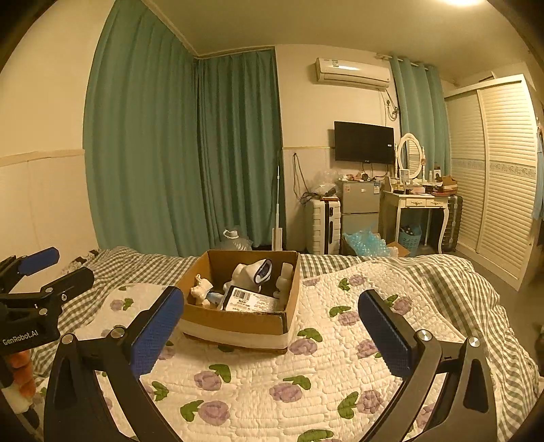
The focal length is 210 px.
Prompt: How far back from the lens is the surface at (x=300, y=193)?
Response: ~2.23 metres

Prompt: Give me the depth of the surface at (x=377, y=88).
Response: ~1.82 metres

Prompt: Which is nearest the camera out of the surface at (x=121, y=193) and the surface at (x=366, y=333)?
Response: the surface at (x=366, y=333)

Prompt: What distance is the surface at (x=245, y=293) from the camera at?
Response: ~0.38 metres

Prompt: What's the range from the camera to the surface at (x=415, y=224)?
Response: ~2.06 metres

